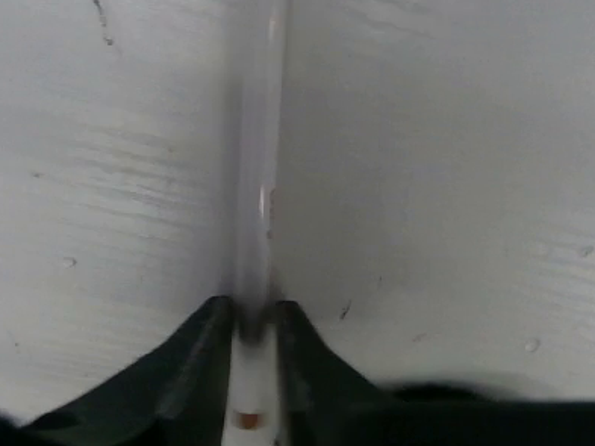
[request] How far is the thin pale stick at [267, 127] from the surface at [386, 150]?
A: 1.0 inches
B: 1.6 inches
[reply] A
[request] What's the 3D distance the surface at [321, 303] to the surface at [123, 130]?
A: 2.5 inches
B: 1.0 inches
C: 1.5 inches
[reply] A
[request] farther from camera: the surface at [321, 303] than the surface at [161, 73]?
A: No
B: Yes
[reply] B
[request] Can you estimate how far the surface at [161, 73] is from the surface at [93, 250]?
A: 1.8 inches
B: 0.8 inches
C: 0.4 inches
D: 4.0 inches
[reply] A
